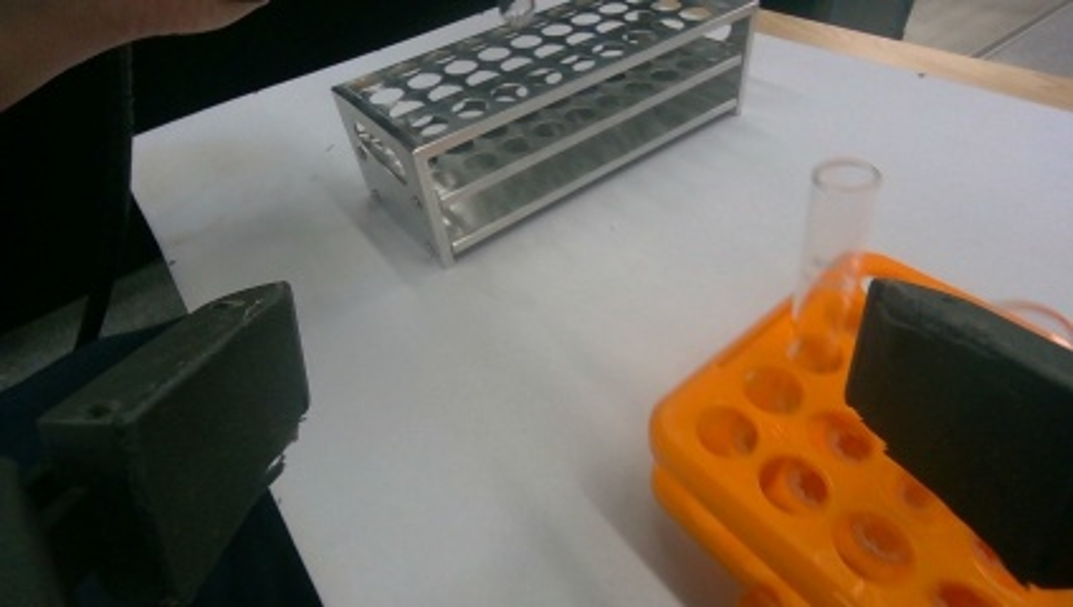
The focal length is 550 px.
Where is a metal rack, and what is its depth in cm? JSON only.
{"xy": [497, 120], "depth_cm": 26.9}
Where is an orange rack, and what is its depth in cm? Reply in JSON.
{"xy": [826, 527], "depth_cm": 14.0}
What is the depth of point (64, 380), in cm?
32.2
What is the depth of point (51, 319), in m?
1.22
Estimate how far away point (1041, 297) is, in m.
0.25
